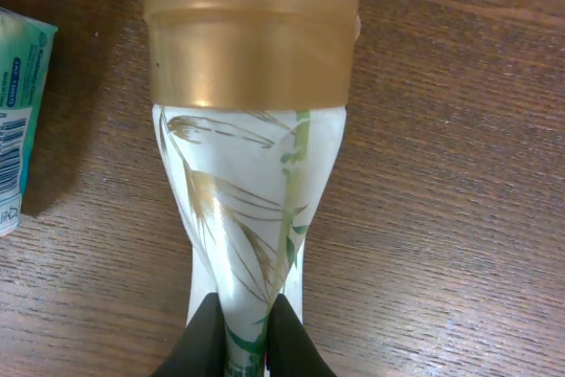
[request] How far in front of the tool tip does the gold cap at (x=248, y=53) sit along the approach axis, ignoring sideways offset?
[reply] 0.7 cm
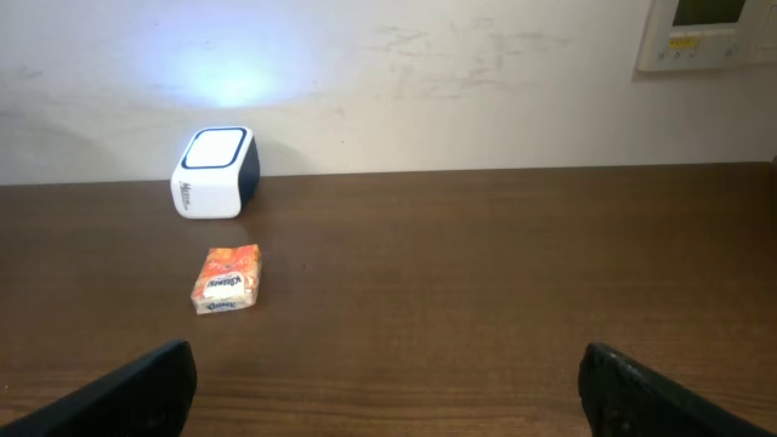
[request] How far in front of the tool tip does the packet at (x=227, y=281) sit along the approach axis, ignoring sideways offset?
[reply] 23.3 cm
